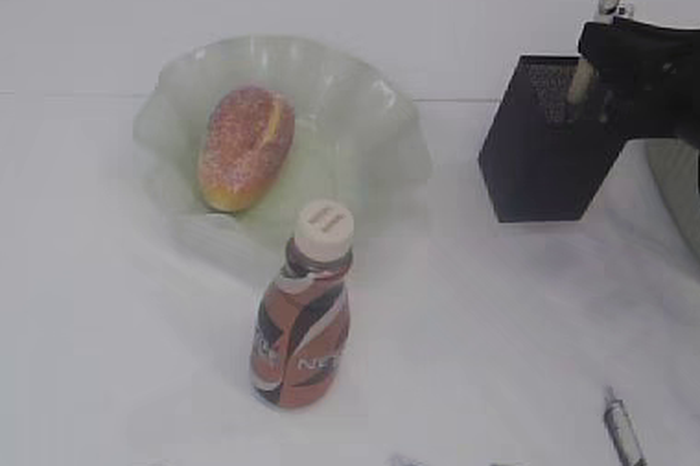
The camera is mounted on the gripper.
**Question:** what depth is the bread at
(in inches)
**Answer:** 25.9 inches

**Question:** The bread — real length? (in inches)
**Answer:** 3.8 inches

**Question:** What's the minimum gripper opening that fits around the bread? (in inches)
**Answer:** 2.3 inches

